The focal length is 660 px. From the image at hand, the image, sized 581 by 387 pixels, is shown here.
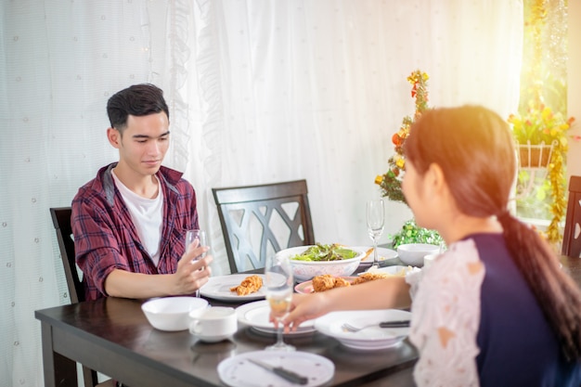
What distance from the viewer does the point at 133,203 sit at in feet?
7.19

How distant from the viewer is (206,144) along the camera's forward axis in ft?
9.04

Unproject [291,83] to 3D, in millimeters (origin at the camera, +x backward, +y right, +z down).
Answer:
(-3102, 7, -516)

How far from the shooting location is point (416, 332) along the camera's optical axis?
3.44 feet

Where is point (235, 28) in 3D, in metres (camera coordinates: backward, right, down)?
(-2.86, -0.24, -0.71)

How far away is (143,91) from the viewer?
2164 millimetres

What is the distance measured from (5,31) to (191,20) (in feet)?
2.44

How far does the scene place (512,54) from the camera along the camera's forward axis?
3.84 meters

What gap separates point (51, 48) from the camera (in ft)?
7.49

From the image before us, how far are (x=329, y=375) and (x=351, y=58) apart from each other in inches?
94.5

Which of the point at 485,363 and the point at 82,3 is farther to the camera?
the point at 82,3

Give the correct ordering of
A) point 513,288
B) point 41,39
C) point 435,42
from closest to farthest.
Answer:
1. point 513,288
2. point 41,39
3. point 435,42

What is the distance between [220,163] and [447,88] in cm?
158

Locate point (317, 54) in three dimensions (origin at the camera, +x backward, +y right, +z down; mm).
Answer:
(-3189, 132, -669)

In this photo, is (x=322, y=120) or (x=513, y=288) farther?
(x=322, y=120)

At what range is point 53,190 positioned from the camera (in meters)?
2.33

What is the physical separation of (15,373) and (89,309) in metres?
0.83

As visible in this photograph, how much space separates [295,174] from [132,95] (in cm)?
118

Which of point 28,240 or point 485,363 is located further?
point 28,240

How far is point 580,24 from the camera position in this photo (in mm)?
3553

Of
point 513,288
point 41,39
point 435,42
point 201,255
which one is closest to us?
point 513,288

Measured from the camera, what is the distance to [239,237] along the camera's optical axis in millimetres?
2537

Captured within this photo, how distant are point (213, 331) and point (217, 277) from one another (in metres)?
0.60
